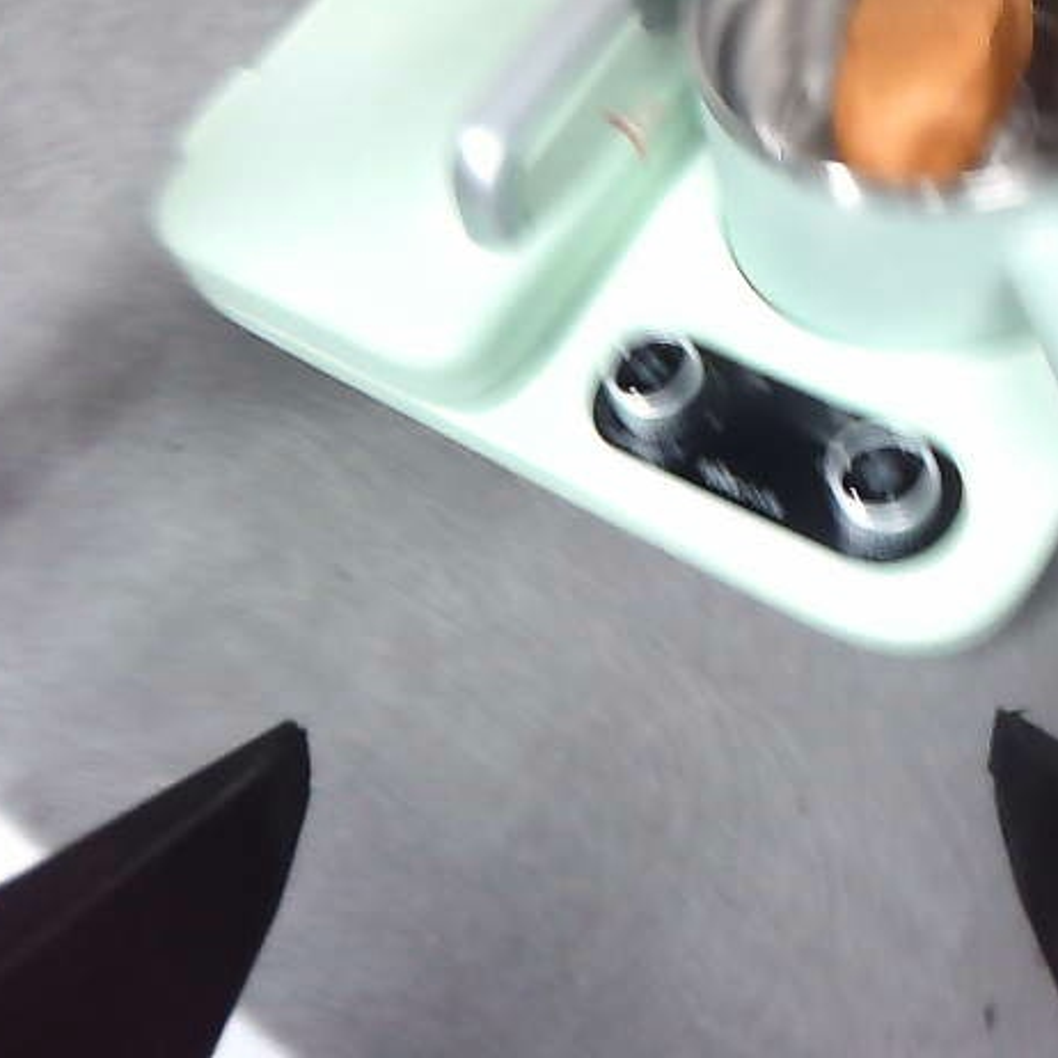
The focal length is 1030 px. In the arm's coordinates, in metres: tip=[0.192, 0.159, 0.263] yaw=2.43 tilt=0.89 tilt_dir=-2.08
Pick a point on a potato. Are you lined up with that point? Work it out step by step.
Potato: at (933, 56)
Spot straight below the gripper: (822, 952)
Offset right in the picture ≈ 0.061 m
Offset up in the picture ≈ 0.227 m
Picture right, in the arm's axes = (cos(yaw), sin(yaw)) = (cos(2.43), sin(2.43)) = (-0.757, 0.653)
Picture up, in the arm's axes = (-sin(yaw), cos(yaw)) = (-0.653, -0.757)
Move = offset right × picture right + offset up × picture up = 0.061 × (-0.757, 0.653) + 0.227 × (-0.653, -0.757) = (-0.194, -0.132) m
Target = tip + move = (0.192, 0.159) + (-0.194, -0.132) = (-0.002, 0.027) m
Distance to move = √((-0.194)² + (-0.132)²) = 0.235 m
Lined up (within 0.02 m)? 0.235 ≥ 0.02, so no
